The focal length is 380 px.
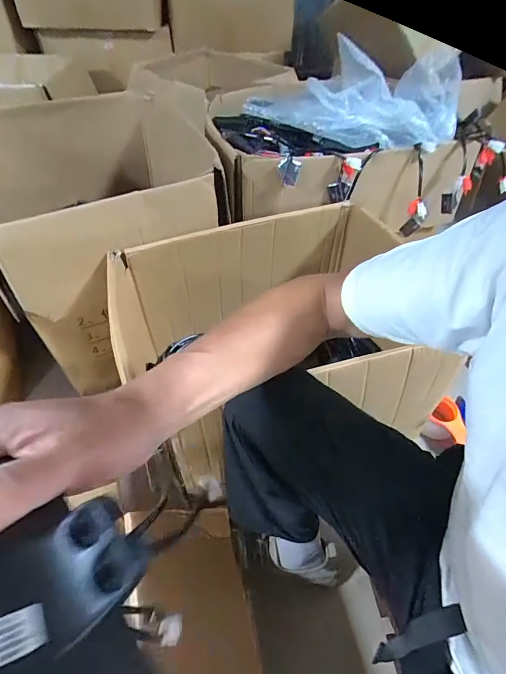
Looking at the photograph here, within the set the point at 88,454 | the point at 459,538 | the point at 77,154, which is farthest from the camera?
the point at 77,154

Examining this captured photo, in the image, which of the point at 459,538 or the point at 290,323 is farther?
the point at 459,538

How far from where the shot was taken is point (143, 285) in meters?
0.795

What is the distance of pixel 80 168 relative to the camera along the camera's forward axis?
1277 mm

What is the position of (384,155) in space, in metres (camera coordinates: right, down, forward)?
(0.302, -0.415, 0.875)

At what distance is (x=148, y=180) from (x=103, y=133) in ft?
1.024

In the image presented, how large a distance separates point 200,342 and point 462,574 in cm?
35.5

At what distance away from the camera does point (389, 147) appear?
88.7 cm

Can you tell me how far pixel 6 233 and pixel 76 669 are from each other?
68.5 centimetres

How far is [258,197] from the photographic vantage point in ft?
2.867

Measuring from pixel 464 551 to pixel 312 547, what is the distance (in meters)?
0.329

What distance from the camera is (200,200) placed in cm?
77.9

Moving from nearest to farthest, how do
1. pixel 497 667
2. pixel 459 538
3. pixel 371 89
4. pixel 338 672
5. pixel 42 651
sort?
1. pixel 42 651
2. pixel 497 667
3. pixel 459 538
4. pixel 338 672
5. pixel 371 89

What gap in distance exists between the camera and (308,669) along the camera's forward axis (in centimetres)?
66.2

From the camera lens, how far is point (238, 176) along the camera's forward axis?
85.7cm

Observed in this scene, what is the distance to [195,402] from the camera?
287 mm

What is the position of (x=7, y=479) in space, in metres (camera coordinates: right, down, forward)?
(-0.109, 0.063, 0.169)

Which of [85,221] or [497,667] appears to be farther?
[85,221]

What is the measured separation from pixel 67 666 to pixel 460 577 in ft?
1.284

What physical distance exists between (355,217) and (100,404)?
82.6 cm

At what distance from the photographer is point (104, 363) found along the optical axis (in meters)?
0.929

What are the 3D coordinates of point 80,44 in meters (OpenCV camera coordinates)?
(-0.706, -1.202, 1.568)
